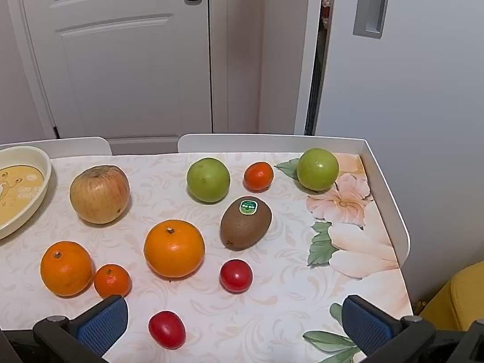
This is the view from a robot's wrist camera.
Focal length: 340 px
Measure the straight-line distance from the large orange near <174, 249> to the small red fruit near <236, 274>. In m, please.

approx. 0.065m

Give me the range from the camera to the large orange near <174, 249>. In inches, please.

approx. 12.5in

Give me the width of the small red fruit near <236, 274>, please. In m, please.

approx. 0.032m

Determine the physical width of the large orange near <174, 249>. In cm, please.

approx. 6.1cm

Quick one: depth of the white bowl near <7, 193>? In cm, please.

approx. 42.7cm

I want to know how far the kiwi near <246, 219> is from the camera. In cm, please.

approx. 35.7cm

